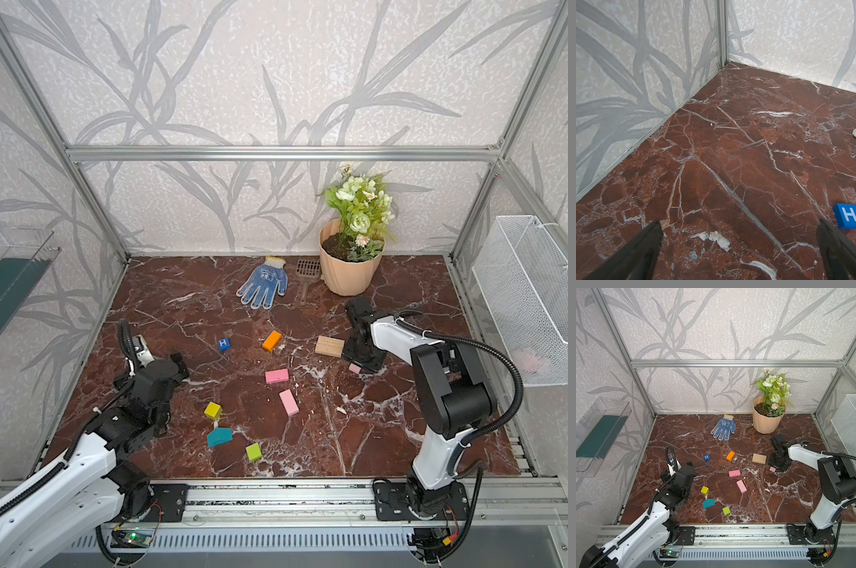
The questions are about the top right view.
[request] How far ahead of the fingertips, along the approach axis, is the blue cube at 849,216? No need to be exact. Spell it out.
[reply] ninety millimetres
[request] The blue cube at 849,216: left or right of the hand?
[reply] right
